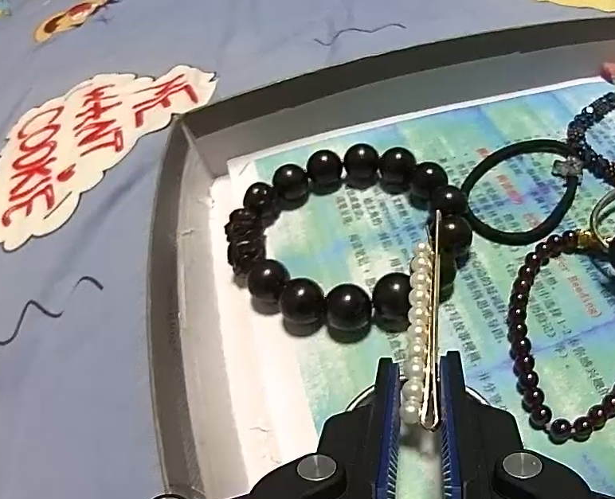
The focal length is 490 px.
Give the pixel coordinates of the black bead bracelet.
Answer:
[343, 244]

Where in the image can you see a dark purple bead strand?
(574, 332)

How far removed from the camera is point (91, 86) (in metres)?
0.309

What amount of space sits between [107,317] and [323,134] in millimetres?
119

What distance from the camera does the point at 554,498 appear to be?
6.1 centimetres

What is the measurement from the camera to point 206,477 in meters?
0.111

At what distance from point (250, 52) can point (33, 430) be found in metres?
0.247

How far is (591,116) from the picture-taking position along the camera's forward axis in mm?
188

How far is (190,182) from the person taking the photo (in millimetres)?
194

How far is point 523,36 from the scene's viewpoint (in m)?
0.198

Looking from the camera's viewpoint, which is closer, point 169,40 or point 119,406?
point 119,406

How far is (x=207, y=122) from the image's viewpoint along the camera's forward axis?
0.202 metres

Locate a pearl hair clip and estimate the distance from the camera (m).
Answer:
(423, 332), 0.132 m

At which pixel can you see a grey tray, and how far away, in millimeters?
(168, 284), 148 millimeters

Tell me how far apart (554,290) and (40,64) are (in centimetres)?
44.6

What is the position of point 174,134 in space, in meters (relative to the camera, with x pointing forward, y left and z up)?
(0.192, 0.056, 0.046)

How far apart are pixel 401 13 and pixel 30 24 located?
1.542 feet

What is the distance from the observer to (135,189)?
0.712 ft

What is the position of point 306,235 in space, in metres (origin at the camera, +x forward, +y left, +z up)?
(0.179, 0.000, 0.005)

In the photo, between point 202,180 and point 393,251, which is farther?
point 202,180

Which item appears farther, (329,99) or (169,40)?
(169,40)
